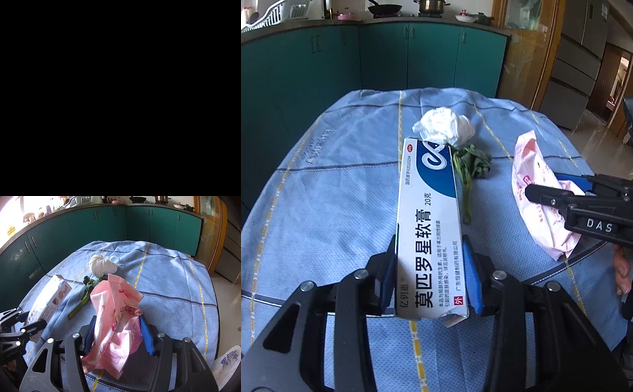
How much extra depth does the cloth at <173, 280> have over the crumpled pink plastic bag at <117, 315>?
about 8.2 cm

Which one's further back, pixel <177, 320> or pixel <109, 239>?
pixel <109, 239>

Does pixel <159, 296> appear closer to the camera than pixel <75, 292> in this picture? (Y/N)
Y

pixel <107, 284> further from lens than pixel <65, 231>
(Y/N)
N

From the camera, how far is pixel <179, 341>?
about 6.7 cm

